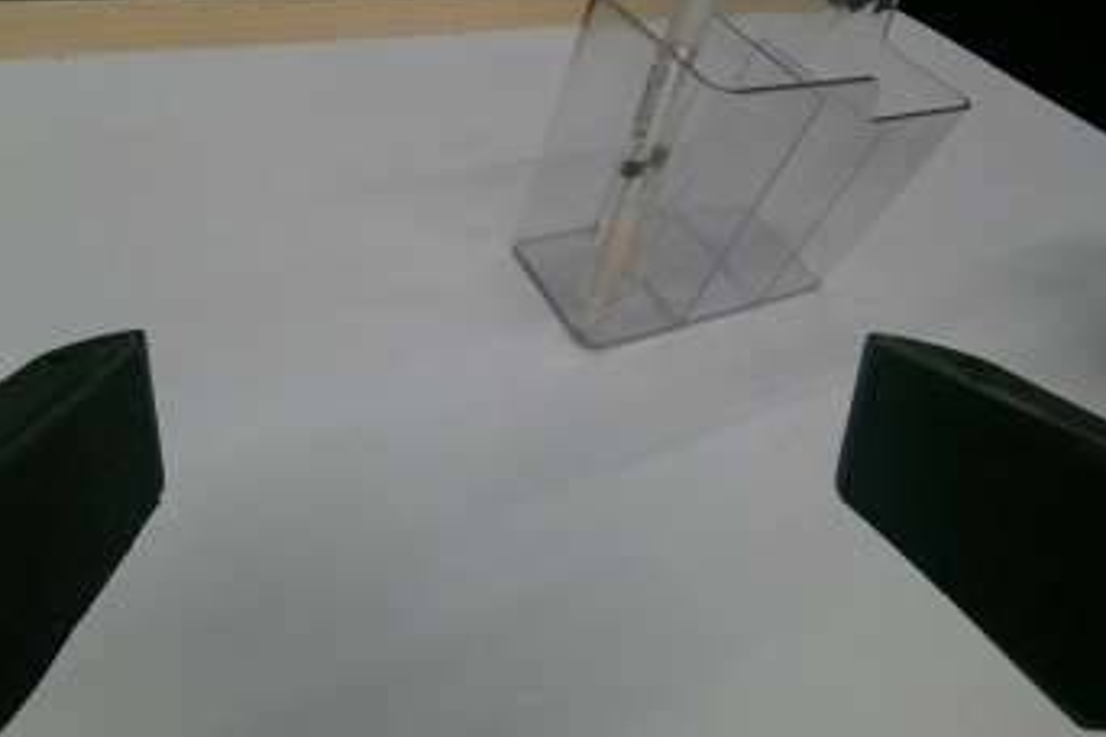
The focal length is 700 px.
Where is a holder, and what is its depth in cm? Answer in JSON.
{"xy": [813, 117], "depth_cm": 19.4}
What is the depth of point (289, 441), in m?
0.203
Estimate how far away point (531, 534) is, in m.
0.198
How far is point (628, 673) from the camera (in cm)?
17.7
